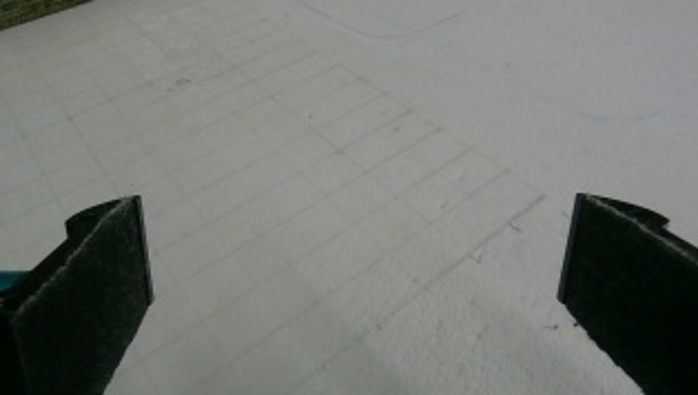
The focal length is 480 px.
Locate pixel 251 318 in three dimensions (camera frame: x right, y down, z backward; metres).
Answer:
(-0.035, 0.043, -0.169)

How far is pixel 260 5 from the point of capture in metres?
0.337

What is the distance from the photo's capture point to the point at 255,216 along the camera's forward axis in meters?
0.201

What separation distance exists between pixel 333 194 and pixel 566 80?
5.86 inches

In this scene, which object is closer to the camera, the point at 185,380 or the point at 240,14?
the point at 185,380

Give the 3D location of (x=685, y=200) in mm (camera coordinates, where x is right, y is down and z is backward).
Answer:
(136, 1, -209)

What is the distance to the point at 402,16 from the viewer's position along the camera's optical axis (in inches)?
12.68

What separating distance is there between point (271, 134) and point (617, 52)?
20.3 cm

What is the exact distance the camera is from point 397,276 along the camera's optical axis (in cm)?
18.2

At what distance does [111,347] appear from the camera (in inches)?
3.14

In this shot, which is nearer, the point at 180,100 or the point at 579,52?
the point at 180,100

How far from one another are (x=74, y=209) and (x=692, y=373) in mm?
215

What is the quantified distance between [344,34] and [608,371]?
0.232 metres

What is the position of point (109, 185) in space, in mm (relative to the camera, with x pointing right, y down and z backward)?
(-111, -6, -214)

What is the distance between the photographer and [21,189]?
8.32 inches

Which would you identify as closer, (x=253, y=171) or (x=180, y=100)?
(x=253, y=171)

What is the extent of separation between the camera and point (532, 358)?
161 millimetres

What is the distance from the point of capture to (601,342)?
93 millimetres

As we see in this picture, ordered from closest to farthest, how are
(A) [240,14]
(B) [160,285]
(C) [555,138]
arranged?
(B) [160,285]
(C) [555,138]
(A) [240,14]

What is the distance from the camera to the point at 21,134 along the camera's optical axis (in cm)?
24.0

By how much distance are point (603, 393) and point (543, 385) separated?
0.056 ft

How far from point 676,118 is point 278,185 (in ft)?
0.636

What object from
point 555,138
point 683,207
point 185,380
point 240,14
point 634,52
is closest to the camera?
point 185,380
